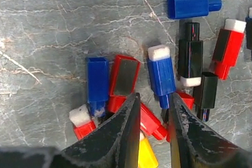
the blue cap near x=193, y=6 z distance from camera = 6.2 in
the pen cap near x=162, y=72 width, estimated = 0.6 in
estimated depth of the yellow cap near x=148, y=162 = 6.8 in
